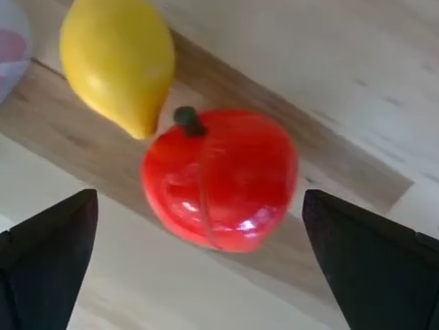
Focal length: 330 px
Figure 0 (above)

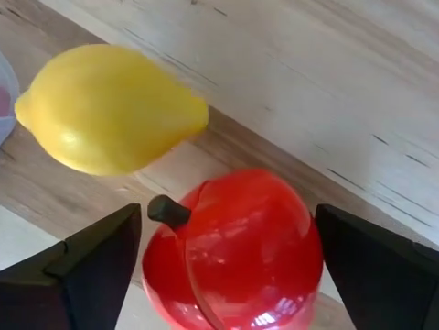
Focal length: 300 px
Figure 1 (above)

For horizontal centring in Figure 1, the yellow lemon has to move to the right.
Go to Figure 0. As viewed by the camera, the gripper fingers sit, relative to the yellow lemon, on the right.
